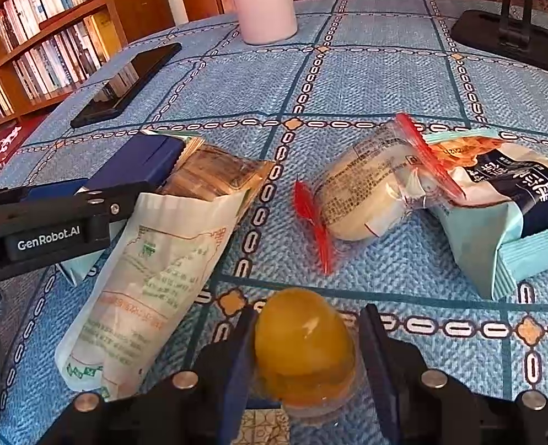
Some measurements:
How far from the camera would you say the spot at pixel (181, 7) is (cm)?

91.0 cm.

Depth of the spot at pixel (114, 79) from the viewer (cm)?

36.3 cm.

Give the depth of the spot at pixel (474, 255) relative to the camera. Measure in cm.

10.5 cm.

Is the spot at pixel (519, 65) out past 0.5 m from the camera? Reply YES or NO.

NO.

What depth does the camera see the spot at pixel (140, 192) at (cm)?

17.3 cm.

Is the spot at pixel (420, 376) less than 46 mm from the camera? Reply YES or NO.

NO.

